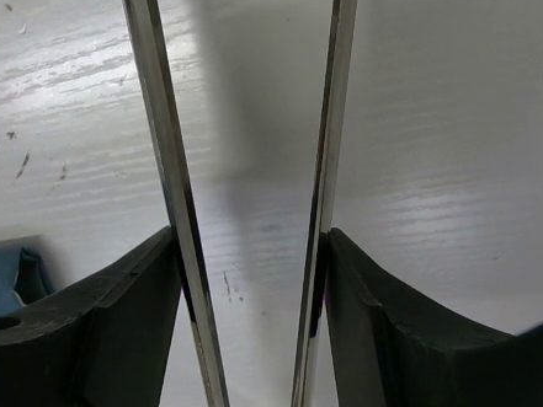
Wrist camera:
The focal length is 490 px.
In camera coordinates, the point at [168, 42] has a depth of 14.6 centimeters.
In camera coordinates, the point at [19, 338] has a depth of 6.6 centimeters.
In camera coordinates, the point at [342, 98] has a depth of 15.0 centimeters.
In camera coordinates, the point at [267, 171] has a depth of 16.2 centimeters.
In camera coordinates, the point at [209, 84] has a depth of 15.1 centimeters.
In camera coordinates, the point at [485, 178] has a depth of 15.7 centimeters.
